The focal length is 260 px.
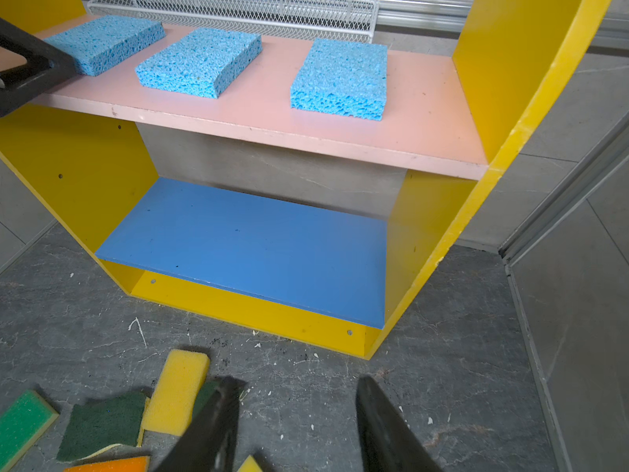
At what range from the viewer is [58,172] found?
34.9 centimetres

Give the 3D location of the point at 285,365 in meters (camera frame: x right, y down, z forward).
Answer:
(-0.055, 0.222, 0.480)

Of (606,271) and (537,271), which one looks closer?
(606,271)

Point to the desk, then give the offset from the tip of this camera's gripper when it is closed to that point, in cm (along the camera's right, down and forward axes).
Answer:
(426,228), offset (12.4, -5.8, 19.4)

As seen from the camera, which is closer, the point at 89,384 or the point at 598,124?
the point at 89,384

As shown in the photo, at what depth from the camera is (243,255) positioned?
445mm

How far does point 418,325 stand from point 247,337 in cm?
34.2

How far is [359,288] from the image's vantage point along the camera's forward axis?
1.390 ft

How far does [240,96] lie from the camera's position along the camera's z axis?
23.0 centimetres

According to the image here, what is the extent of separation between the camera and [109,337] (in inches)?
19.08

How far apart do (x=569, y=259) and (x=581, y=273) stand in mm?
35

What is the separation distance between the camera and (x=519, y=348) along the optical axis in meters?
0.535

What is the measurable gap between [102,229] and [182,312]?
0.206m

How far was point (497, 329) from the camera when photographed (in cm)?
55.5

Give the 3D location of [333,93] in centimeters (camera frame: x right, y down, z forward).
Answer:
(1.4, -10.5, 20.9)

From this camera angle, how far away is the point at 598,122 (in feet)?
1.574

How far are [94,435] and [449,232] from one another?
0.549 metres

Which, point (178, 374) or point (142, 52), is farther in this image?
point (178, 374)
